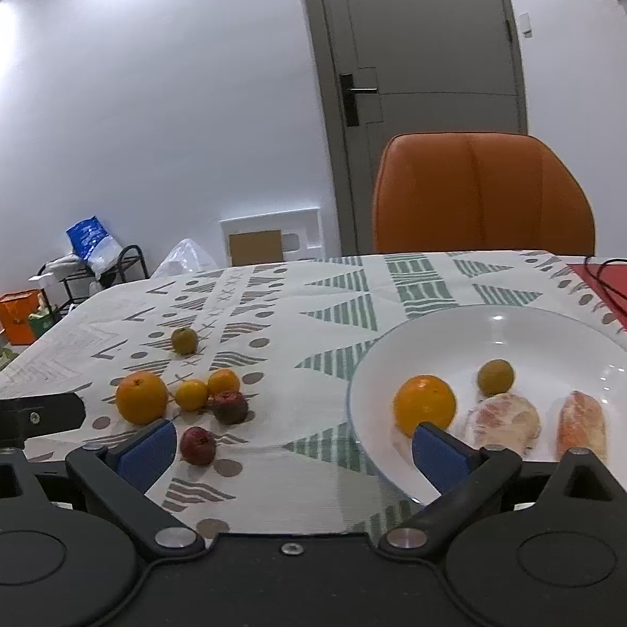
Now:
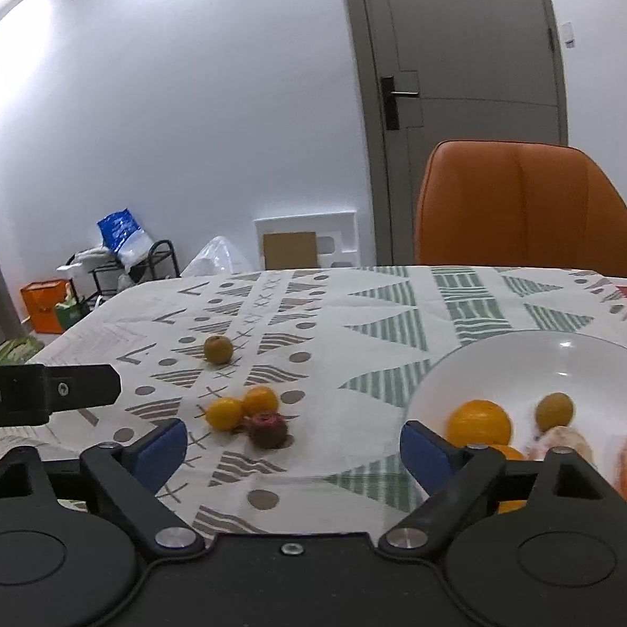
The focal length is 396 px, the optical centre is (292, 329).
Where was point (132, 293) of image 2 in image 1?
[103, 297]
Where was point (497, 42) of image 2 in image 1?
[455, 35]
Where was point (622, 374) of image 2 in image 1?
[563, 341]
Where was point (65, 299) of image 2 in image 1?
[38, 309]
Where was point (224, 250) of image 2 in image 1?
[192, 252]
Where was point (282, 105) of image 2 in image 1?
[243, 106]
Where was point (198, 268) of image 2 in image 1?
[167, 271]
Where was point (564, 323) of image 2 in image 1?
[512, 299]
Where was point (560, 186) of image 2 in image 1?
[514, 173]
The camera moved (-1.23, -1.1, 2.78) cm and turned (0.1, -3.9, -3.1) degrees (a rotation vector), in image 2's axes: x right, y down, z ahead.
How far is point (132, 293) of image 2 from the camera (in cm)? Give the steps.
Match in image 1: (103, 297)
Lens distortion: too large to triangulate
Depth ≈ 55.7 cm
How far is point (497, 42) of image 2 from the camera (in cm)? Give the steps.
Match in image 1: (455, 35)
Lens distortion: too large to triangulate
Depth ≈ 110.3 cm
